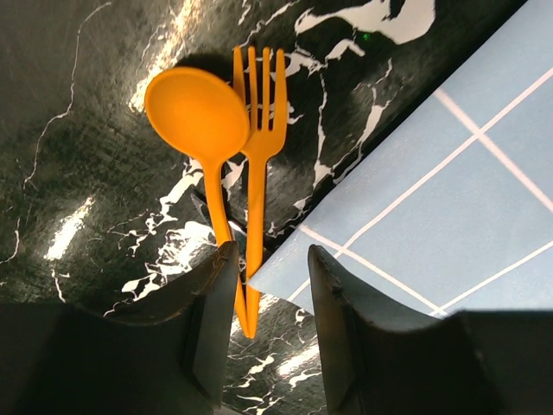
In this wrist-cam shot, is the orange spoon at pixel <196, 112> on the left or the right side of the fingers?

left

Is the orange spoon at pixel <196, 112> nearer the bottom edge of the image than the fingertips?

no

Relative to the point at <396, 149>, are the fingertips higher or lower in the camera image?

lower

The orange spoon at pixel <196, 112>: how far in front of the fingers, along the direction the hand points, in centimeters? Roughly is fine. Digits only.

3

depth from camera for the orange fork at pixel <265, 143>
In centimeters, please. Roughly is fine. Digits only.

15

